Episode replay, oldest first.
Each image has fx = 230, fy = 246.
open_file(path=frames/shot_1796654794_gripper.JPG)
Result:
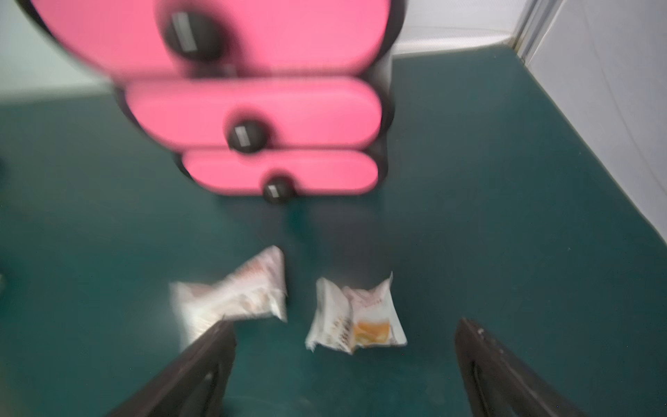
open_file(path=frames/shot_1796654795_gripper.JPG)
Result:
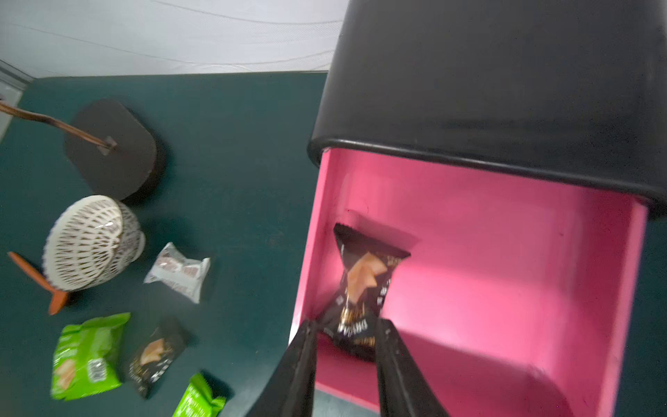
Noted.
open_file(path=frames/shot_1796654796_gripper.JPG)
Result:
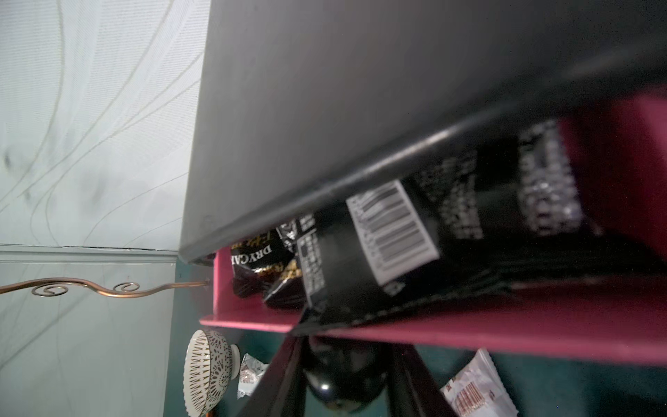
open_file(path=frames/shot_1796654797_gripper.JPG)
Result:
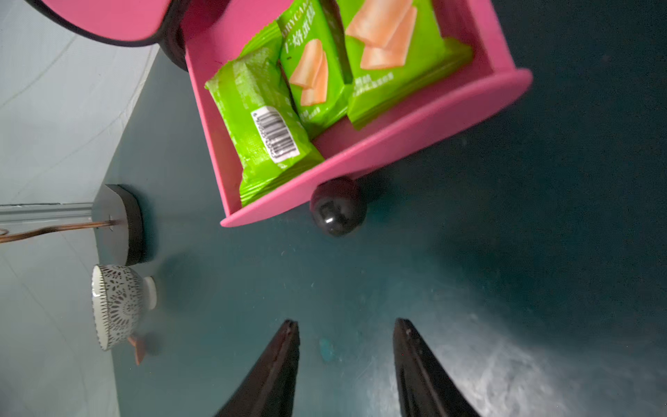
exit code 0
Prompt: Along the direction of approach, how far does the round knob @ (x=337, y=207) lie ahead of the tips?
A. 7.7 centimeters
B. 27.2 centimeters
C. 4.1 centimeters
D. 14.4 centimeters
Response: C

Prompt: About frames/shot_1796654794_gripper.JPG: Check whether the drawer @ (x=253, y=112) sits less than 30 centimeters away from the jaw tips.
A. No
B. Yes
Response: B

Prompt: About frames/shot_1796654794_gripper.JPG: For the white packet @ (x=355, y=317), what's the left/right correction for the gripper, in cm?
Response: Right: 1.3 centimeters.

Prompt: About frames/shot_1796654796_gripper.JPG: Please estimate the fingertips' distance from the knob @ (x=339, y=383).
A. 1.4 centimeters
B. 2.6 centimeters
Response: B

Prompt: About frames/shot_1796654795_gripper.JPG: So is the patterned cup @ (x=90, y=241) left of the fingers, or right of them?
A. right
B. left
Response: B

